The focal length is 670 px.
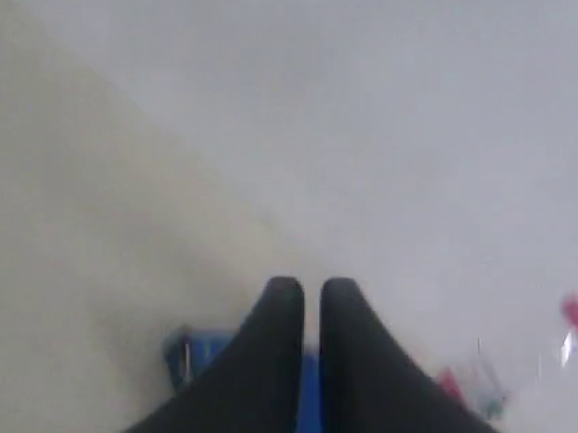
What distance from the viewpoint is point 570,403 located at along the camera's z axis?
0.868m

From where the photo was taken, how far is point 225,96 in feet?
2.147

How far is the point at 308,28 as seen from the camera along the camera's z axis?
61.9 centimetres

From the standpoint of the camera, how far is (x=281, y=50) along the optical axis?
0.630 metres

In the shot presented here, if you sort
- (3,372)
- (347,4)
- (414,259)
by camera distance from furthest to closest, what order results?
1. (414,259)
2. (347,4)
3. (3,372)

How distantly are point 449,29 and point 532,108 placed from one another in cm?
13.6

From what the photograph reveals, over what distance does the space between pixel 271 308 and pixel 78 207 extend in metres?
0.460

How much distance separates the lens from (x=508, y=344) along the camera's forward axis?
2.140ft

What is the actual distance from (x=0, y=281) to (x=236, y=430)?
1.285ft

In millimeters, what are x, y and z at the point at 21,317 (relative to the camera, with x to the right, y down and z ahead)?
(-158, 59, 417)

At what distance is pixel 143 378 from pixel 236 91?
0.978ft

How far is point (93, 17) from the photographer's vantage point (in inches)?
23.36

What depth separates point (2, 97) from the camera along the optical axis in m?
0.547

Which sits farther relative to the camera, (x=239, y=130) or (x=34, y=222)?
(x=239, y=130)

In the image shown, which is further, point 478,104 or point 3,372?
point 478,104

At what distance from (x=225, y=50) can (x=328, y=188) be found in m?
0.196

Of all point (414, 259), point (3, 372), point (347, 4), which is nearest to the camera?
point (3, 372)

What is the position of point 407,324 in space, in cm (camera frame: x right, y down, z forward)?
(15.3, 13.9, 87.7)

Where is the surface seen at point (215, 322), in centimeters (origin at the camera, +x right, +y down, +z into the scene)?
(-6.1, 8.9, 58.1)

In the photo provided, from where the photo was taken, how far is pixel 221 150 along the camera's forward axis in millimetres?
691

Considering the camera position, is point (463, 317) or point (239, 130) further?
point (463, 317)

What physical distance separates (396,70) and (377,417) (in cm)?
61.5

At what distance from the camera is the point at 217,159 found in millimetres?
697
